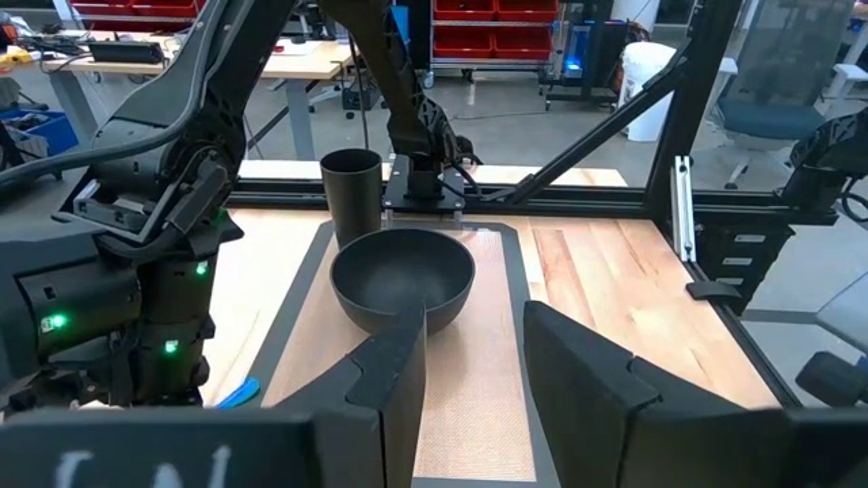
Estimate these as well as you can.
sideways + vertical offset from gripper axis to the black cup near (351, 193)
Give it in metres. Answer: left by 0.115 m / down by 0.063 m
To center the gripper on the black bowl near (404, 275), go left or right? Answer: left
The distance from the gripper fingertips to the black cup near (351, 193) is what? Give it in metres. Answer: around 0.443 m
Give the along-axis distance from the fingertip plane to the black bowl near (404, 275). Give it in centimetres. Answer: around 38.3 cm
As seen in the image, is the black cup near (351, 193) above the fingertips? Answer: yes
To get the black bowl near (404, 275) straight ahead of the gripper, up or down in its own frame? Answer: down
